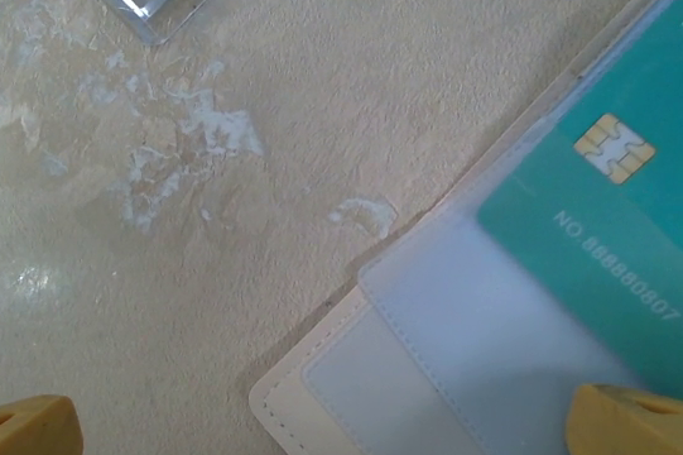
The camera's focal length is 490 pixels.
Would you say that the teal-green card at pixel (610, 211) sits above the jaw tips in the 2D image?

yes

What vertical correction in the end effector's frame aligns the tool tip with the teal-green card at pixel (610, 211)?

up 3 centimeters

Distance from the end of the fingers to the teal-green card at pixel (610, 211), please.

7 centimeters

